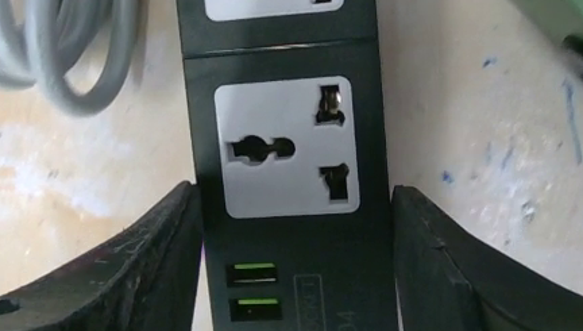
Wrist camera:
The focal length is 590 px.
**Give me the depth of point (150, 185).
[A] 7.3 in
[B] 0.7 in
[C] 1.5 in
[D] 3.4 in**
[A] 7.3 in

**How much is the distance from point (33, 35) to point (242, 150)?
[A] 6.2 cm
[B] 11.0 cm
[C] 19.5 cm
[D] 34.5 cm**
[A] 6.2 cm

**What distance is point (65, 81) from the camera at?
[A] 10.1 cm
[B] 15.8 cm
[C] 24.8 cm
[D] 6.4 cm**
[B] 15.8 cm

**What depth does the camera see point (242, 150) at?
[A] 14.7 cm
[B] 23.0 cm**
[A] 14.7 cm

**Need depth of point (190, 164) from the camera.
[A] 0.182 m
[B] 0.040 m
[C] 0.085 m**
[A] 0.182 m

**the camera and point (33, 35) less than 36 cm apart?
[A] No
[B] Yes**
[B] Yes

